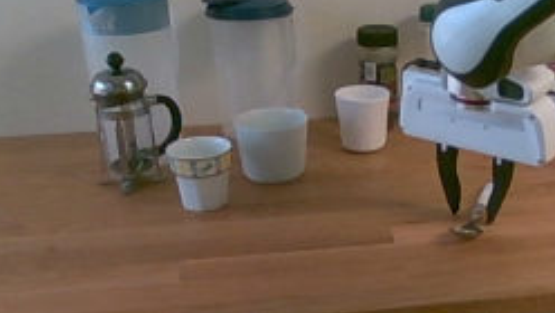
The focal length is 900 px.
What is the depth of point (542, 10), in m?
0.79
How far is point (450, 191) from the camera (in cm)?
111.6
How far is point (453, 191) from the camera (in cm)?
112.1
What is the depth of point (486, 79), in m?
0.86
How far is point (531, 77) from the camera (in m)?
0.99
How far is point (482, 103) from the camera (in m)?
1.02
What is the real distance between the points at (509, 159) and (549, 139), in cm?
5.9
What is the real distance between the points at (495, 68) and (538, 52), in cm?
5.9
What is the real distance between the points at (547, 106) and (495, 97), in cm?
6.0
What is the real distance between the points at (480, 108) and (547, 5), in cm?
25.7
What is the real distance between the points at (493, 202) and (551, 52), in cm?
23.9
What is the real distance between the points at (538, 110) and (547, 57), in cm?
9.6
